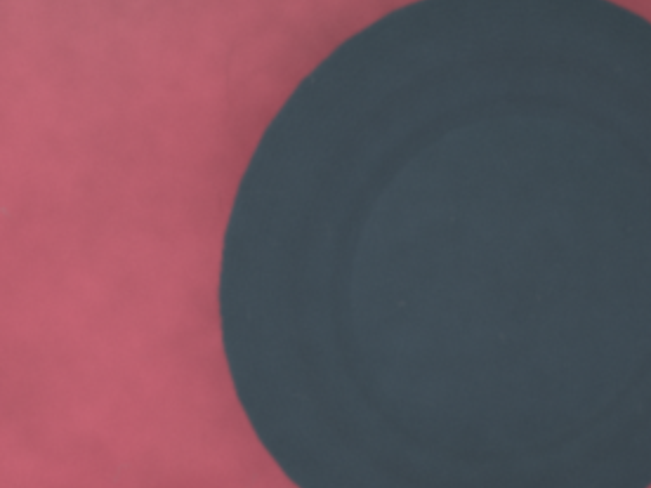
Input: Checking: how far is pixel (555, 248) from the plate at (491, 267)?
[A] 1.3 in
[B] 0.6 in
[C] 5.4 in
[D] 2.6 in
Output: A
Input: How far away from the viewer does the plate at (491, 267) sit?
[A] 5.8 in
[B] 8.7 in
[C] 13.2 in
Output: C
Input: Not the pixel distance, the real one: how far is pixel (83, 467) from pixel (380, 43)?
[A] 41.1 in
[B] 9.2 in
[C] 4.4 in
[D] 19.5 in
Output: B
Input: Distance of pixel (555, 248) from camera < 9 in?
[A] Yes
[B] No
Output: B
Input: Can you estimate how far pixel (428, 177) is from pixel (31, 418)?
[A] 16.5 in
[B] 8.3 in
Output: B
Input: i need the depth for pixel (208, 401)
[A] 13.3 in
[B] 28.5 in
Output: A
